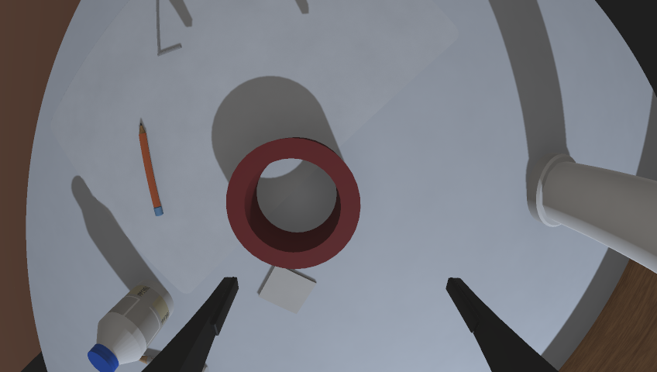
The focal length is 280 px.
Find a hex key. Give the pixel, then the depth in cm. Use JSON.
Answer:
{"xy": [158, 35], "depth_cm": 22.4}

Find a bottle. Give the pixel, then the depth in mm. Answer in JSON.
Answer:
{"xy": [131, 326], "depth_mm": 201}

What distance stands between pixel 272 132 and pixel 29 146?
705 millimetres

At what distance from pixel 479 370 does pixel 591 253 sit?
10.21 inches

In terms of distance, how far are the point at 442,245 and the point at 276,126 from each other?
0.684ft

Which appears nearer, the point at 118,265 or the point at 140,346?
the point at 140,346

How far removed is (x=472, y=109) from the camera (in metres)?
0.26

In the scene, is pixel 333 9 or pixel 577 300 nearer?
pixel 333 9

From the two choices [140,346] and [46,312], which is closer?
[140,346]

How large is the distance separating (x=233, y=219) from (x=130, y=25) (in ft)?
0.82

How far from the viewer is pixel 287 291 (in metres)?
0.28

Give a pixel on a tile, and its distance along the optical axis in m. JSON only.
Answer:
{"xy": [287, 289], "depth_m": 0.279}

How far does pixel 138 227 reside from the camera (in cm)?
26.3

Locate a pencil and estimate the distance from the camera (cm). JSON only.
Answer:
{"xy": [149, 172], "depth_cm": 24.6}

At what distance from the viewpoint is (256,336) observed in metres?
0.29

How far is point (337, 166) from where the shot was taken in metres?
0.21

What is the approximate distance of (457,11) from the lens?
23.5 cm

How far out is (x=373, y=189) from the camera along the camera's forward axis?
267mm

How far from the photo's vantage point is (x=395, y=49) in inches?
9.53

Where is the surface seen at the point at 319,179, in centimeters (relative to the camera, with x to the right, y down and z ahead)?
(-0.8, -0.6, 26.3)

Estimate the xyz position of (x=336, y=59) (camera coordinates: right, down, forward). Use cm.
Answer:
(0.7, -11.7, 24.2)
